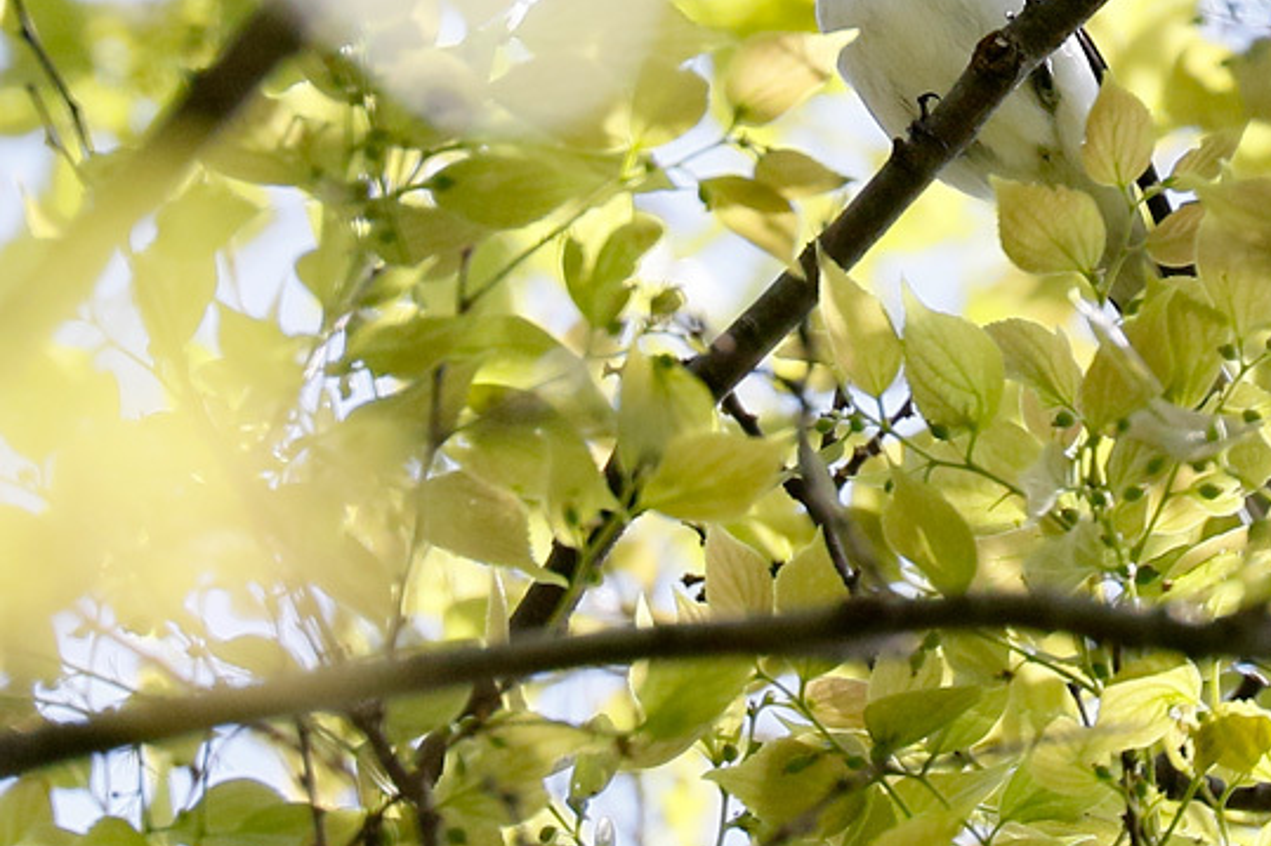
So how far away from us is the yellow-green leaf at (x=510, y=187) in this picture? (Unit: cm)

approximately 65.3 centimetres

